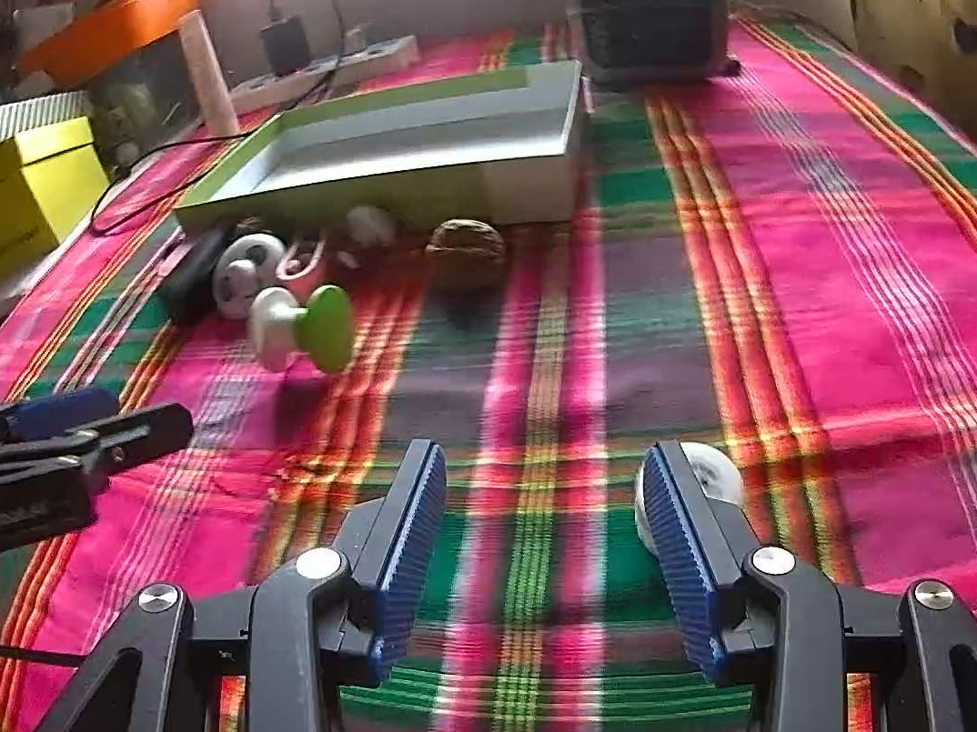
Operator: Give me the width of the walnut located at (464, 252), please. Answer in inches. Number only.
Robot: 1.3
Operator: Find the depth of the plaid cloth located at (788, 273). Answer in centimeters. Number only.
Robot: 21.0
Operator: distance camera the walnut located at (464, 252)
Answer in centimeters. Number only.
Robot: 21.8
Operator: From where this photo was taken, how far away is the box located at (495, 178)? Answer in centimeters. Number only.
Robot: 25.0
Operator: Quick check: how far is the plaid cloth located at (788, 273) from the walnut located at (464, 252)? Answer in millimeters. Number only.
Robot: 130
